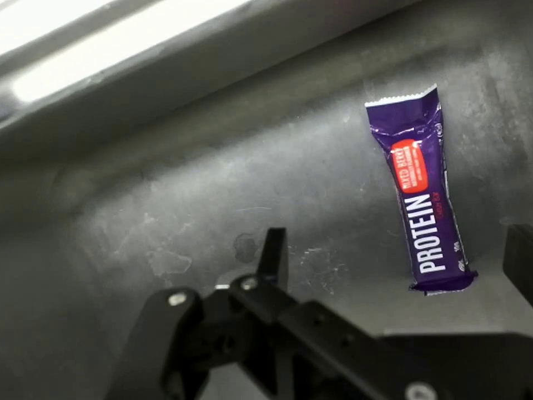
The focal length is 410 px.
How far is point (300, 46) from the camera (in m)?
0.256
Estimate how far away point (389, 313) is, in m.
0.315
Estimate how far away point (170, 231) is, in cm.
32.0
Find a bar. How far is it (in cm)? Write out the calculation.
Pixel: (423, 216)
Edge pixels: (400, 97), (445, 291)
Span in the image = √((445 - 400)² + (291 - 97)²) = 199 px
Real span ≈ 14.0 cm
Distance = focal length · real span / span in the image = 410 · 14.0 / 199 = 28.8 cm
